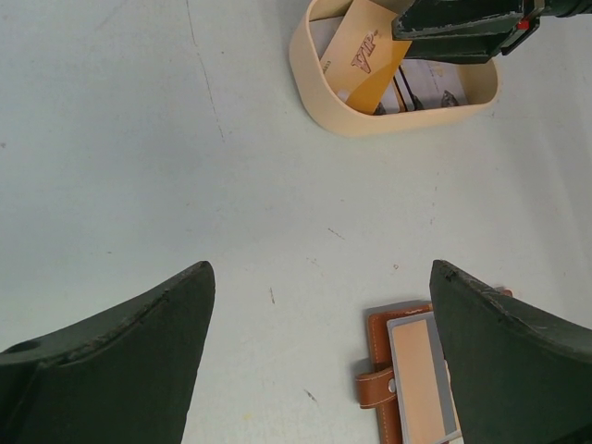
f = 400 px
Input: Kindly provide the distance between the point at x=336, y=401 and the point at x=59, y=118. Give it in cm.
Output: 24.8 cm
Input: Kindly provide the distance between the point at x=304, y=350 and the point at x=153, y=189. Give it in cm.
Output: 14.3 cm
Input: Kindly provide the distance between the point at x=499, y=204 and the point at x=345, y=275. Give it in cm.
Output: 18.8 cm
